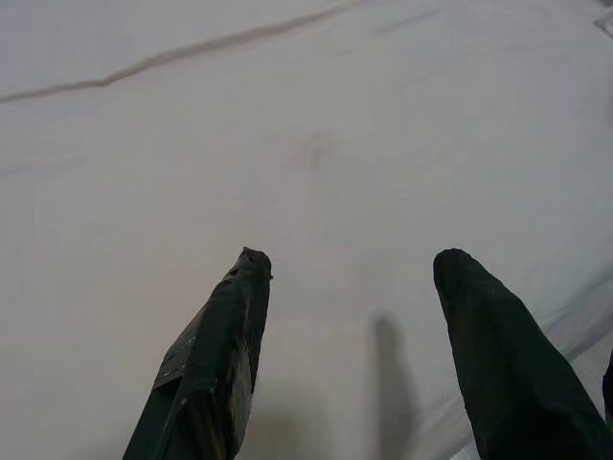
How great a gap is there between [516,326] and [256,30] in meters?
0.255

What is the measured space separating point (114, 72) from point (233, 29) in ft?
0.271

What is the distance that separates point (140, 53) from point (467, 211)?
9.01 inches

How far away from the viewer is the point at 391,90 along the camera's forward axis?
0.722ft

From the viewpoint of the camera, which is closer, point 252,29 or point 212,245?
point 212,245

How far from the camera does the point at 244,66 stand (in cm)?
24.2

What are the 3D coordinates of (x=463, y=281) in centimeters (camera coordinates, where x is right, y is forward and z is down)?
(3.5, 8.8, 1.2)

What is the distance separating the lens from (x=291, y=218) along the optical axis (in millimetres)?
176

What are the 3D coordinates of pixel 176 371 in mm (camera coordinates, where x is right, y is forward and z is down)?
(-22, 64, 23)

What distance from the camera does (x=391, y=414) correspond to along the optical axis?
0.139m

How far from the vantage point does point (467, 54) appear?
0.770ft

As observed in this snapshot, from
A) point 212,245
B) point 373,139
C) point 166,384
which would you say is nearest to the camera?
point 166,384

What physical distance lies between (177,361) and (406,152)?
15.9cm

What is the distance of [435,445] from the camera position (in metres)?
0.137

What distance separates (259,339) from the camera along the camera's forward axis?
0.289 ft

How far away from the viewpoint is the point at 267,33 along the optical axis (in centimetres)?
25.9

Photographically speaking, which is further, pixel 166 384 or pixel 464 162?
pixel 464 162

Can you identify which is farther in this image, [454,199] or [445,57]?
[445,57]

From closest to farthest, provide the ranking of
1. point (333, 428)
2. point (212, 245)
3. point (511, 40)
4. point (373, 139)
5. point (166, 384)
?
point (166, 384) → point (333, 428) → point (212, 245) → point (373, 139) → point (511, 40)

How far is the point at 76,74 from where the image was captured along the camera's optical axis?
25.1 cm

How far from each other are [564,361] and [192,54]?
261mm

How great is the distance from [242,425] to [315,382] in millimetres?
71

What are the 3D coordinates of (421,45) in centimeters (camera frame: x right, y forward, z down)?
(6.9, 24.0, -11.4)
